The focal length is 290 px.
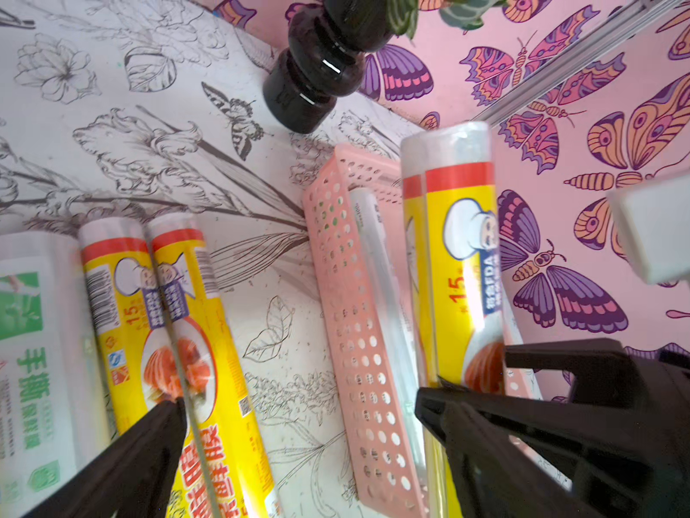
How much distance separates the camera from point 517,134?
0.70 metres

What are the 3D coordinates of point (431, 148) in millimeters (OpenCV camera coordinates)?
(38, -47, 135)

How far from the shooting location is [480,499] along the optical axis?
0.09m

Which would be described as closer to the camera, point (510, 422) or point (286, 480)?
point (510, 422)

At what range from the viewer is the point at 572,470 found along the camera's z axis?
0.13m

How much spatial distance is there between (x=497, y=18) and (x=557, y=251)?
0.43 metres

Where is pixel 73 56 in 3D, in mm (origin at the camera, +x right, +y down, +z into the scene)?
(-242, -169, 232)

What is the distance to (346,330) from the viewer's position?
0.29 metres

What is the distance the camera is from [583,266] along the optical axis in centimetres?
61.5

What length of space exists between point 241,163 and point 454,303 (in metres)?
0.27

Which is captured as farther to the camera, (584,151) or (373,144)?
(584,151)

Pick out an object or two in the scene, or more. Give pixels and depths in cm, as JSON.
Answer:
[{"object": "basket", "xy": [346, 277], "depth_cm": 29.4}]

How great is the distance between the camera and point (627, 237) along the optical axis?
0.425 feet

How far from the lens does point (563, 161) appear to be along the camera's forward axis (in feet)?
2.11

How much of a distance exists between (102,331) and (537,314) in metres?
0.75

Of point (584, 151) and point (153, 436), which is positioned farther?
point (584, 151)

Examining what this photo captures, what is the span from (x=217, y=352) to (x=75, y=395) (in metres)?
0.08

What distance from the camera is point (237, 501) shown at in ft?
0.60
